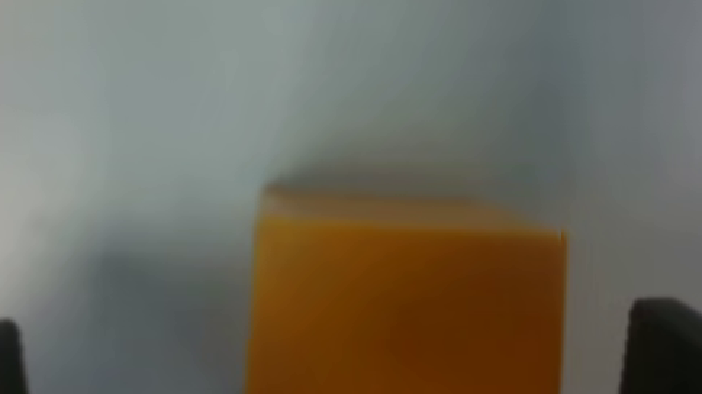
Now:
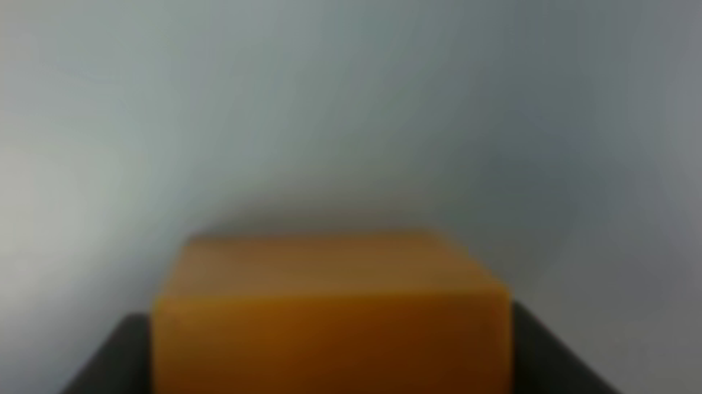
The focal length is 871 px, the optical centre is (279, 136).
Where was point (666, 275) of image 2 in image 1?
[654, 216]
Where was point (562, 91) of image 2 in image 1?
[550, 52]
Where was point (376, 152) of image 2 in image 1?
[382, 113]
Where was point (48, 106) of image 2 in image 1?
[86, 82]
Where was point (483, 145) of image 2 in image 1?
[480, 103]
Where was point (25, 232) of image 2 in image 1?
[70, 195]
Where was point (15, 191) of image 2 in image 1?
[60, 159]
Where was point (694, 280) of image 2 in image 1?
[679, 220]
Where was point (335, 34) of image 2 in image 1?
[341, 7]
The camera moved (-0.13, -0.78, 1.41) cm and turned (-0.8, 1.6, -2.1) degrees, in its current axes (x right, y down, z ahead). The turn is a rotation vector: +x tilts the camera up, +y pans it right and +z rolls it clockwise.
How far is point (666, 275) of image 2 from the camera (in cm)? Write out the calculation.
In image 1: (654, 216)
Lens distortion: small
Without the rotation = (654, 216) rotated by (0.8, -1.6, 2.1) degrees = (622, 216)
Disparity in y = 216 - 275 = -59 px
Pixels from centre = 216 - 136 = 80 px
Depth = (focal length × move down - pixels from centre × move ahead) / disparity = (871 × (-0.78) - 80 × 1.41) / (-59) = (-679.38 - 112.8) / (-59) = -792.18 / (-59) = 13.4 cm
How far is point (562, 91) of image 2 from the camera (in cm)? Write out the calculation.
In image 1: (550, 52)
Lens distortion: small
Without the rotation = (550, 52) rotated by (0.8, -1.6, 2.1) degrees = (527, 50)
Disparity in y = 50 - 91 = -41 px
Pixels from centre = 50 - 136 = -86 px
Depth = (focal length × move down - pixels from centre × move ahead) / disparity = (871 × (-0.78) - (-86) × 1.41) / (-41) = (-679.38 - (-121.26)) / (-41) = -558.12 / (-41) = 13.6 cm
